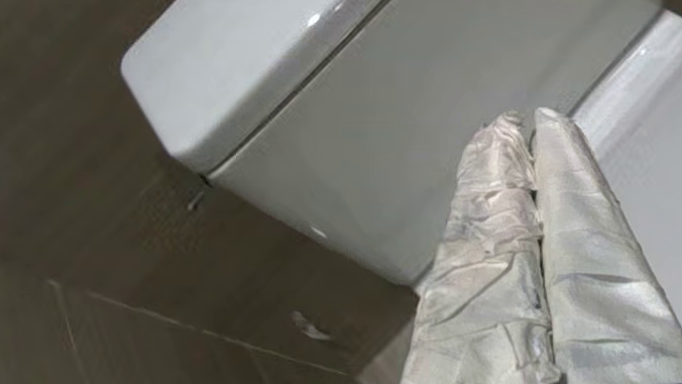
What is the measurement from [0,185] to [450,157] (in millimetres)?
438

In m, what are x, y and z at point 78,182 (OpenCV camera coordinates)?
(-0.266, -0.010, 0.735)

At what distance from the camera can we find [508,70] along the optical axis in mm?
563

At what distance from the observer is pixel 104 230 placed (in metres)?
0.787

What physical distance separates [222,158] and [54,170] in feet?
1.015

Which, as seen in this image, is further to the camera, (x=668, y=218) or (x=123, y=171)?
(x=123, y=171)

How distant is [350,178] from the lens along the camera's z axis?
54.4cm

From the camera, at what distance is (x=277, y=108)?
1.556ft

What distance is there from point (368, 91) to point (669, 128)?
26.7cm

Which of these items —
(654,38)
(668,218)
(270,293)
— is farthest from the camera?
(270,293)

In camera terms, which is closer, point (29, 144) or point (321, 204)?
point (321, 204)

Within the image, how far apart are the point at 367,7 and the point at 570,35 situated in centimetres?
22.6

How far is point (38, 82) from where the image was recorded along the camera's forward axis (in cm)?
65.5

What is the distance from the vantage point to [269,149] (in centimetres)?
48.7

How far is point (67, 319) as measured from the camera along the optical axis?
29.86 inches

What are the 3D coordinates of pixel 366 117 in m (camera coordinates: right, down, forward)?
(0.022, -0.057, 0.512)

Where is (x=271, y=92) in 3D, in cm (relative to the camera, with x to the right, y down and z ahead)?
(-4.5, -6.8, 46.4)

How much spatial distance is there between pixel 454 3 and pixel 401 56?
58mm

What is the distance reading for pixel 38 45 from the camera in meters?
0.635

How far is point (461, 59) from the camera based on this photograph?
1.721 ft

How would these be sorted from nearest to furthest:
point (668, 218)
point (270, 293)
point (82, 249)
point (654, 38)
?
point (668, 218) → point (654, 38) → point (82, 249) → point (270, 293)

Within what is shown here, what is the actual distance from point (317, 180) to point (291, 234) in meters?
0.409
